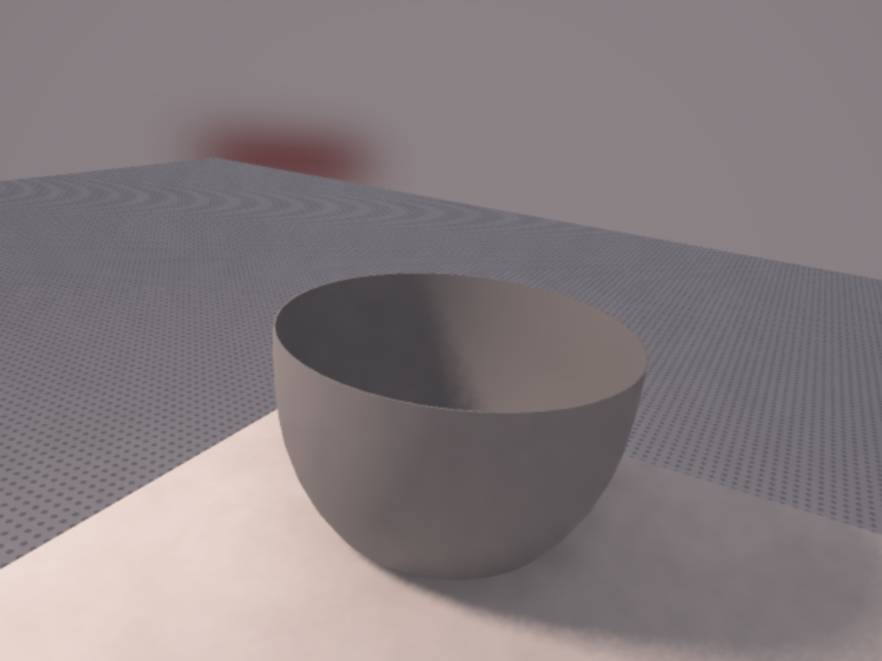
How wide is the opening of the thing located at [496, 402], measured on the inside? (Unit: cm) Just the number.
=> 25
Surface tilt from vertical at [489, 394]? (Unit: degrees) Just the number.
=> 22
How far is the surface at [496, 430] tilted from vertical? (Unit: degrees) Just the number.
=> 0
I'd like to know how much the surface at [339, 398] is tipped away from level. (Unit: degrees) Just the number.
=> 90
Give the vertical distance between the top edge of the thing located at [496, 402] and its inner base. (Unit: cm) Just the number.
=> 14
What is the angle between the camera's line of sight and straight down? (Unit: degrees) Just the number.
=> 69
